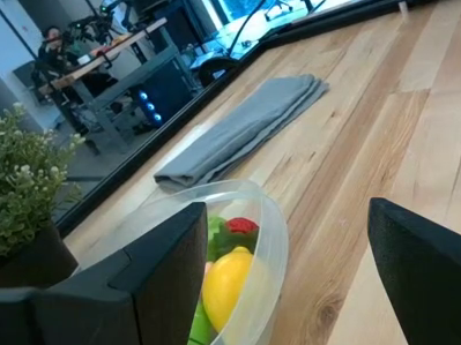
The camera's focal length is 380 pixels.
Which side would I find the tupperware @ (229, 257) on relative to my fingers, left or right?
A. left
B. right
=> A
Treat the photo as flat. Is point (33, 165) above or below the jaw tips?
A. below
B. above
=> B
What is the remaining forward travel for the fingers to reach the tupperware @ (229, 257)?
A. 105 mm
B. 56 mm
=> A
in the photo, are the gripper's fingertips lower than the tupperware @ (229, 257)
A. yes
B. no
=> B
